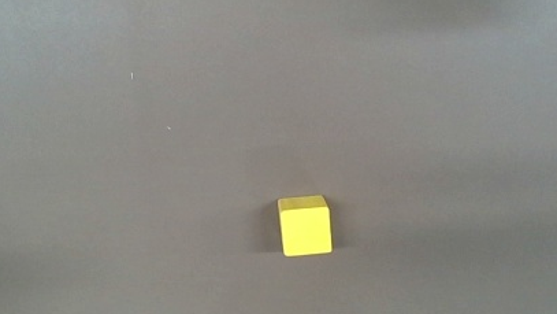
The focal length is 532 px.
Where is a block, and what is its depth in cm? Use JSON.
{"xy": [305, 225], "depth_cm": 53.9}
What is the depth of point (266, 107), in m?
0.57
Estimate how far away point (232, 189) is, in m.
0.59
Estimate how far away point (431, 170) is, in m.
0.58
